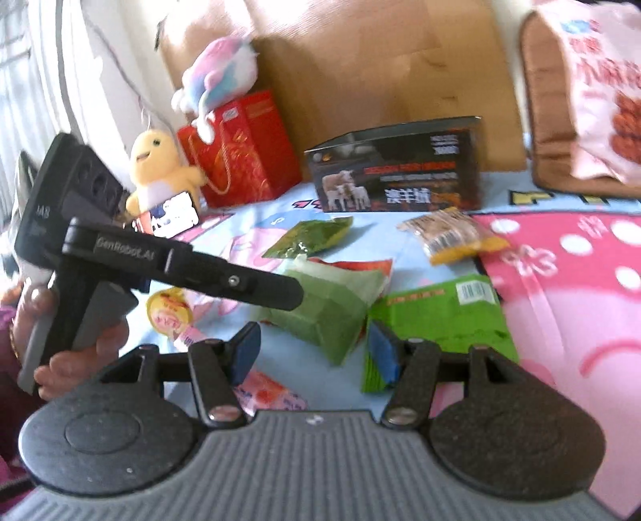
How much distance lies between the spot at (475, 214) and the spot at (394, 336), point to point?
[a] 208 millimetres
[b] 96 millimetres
[a]
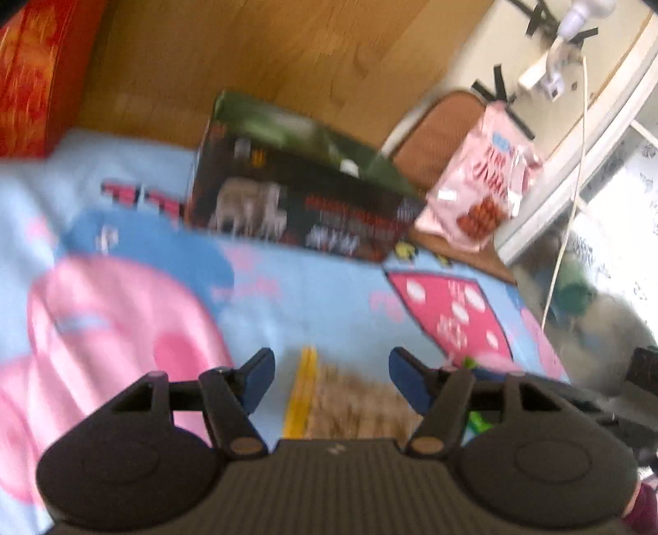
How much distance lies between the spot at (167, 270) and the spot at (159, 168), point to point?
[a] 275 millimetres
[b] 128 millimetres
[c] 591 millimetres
[b]
